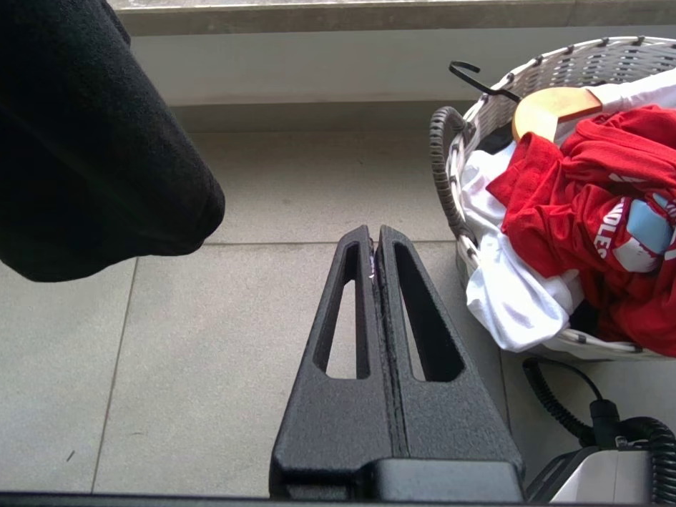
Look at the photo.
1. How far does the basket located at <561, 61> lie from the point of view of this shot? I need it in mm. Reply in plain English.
I'd say 523 millimetres.
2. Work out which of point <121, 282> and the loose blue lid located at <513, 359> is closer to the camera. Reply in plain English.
I can't see the loose blue lid here.
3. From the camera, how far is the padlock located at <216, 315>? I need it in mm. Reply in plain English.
This photo doesn't show any padlock.
